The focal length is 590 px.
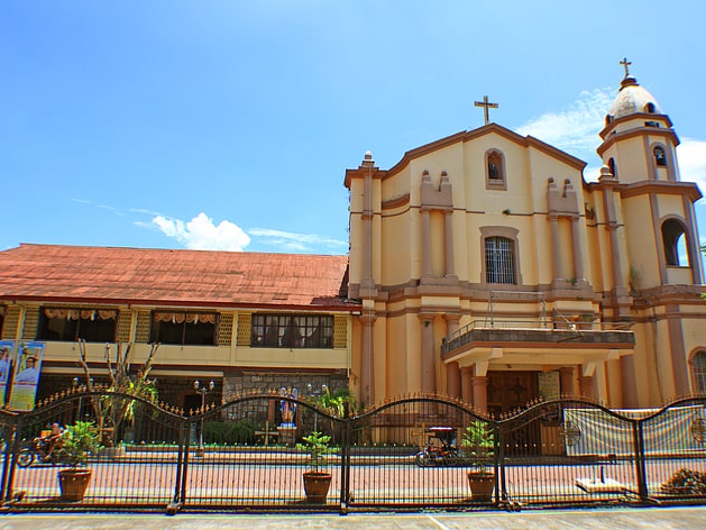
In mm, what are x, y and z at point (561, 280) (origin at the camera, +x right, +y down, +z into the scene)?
(8093, 587, 22479)

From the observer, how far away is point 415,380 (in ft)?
69.1

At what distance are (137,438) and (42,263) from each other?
9.75 meters

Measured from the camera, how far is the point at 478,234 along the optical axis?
23.1 metres

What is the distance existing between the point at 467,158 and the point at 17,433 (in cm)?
1864

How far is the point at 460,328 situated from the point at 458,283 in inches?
76.2

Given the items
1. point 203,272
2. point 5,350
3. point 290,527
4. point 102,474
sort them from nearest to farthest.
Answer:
point 290,527 → point 102,474 → point 5,350 → point 203,272

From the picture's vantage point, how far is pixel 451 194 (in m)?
22.9

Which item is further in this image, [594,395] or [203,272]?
[203,272]

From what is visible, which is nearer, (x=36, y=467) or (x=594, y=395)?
(x=36, y=467)

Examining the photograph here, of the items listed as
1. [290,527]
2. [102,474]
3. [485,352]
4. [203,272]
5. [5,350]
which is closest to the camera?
[290,527]

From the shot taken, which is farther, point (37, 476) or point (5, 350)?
point (5, 350)

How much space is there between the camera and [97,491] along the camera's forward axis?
1133 cm

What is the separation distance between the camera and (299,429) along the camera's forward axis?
20857 mm

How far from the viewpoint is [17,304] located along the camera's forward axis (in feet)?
73.3

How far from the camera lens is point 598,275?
947 inches

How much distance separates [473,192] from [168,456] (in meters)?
14.7

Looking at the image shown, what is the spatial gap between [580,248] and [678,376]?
615 cm

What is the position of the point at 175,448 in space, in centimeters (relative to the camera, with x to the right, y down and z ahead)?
(-504, 522, 1695)

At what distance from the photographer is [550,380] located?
21.7 m

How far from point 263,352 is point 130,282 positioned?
20.9 ft

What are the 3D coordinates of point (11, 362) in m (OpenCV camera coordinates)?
(-12.35, 3.52, 21.82)

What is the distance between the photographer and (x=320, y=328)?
22817 millimetres
